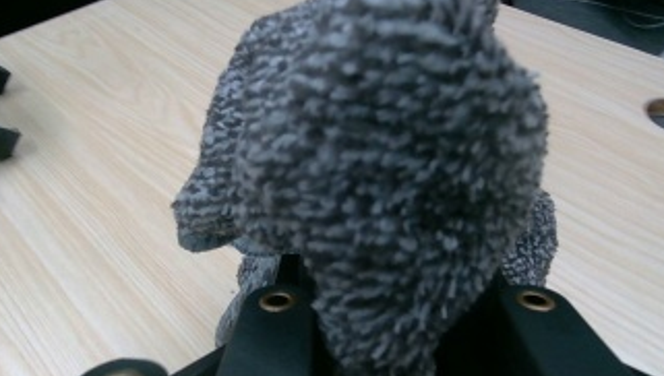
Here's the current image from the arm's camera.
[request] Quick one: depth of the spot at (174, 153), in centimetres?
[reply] 34.2 centimetres
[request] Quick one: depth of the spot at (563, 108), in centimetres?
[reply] 37.0 centimetres
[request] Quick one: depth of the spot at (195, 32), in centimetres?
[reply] 46.8 centimetres
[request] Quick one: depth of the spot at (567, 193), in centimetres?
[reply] 30.7 centimetres
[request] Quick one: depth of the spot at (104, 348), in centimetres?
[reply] 23.8 centimetres
